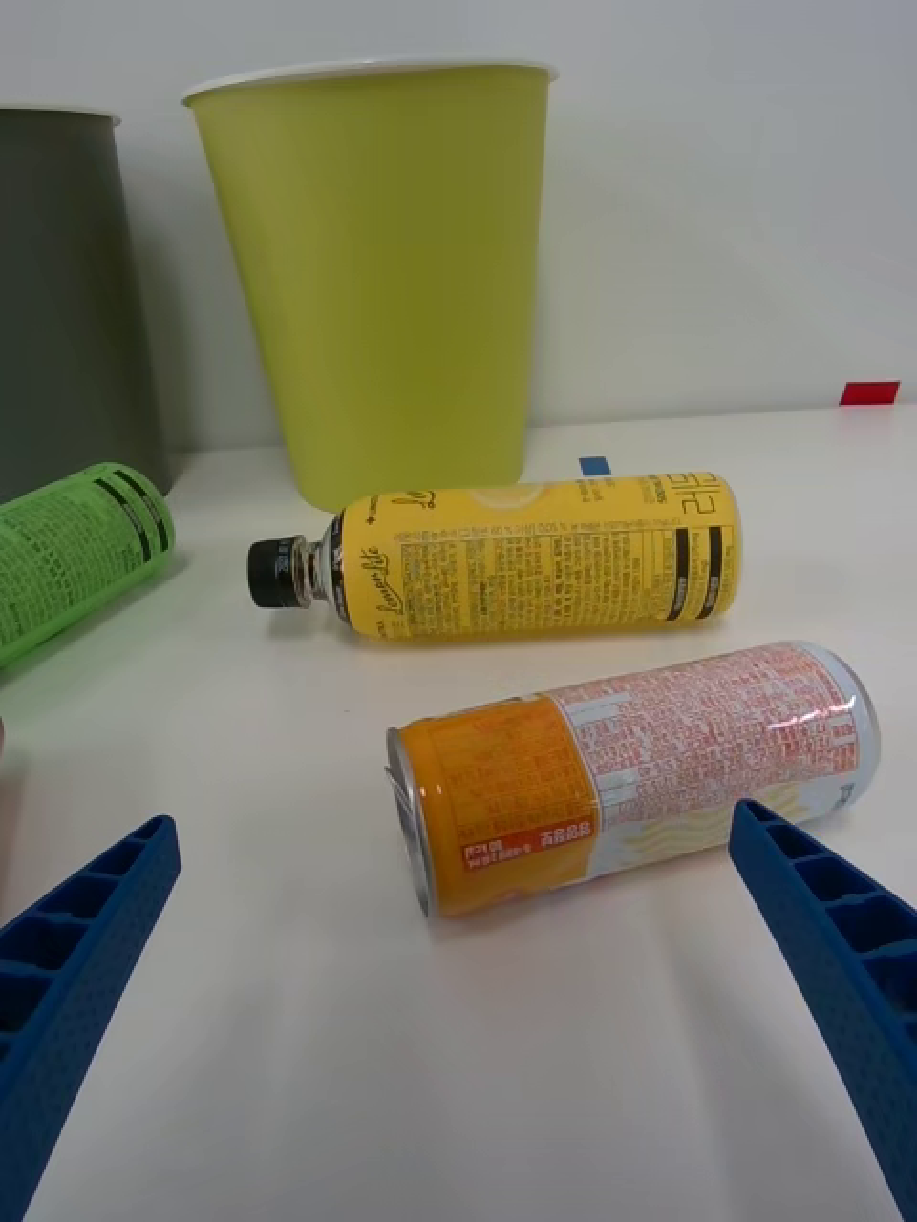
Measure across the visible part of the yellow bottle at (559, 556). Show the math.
Actual span ~ 20.5 cm
Endpoints: (248, 581), (740, 543)
Span in the image = sqrt((740 - 248)**2 + (581 - 543)**2) = 493 px
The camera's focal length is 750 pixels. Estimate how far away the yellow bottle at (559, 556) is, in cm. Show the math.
Depth = focal length * actual span / span in the image = 750 * 20.5 / 493 = 31.2 cm
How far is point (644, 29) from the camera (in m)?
0.476
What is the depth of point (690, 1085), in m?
0.169
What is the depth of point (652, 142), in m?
0.508
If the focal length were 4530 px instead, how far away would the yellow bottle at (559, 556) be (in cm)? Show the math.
Depth = focal length * actual span / span in the image = 4530 * 20.5 / 493 = 188.4 cm
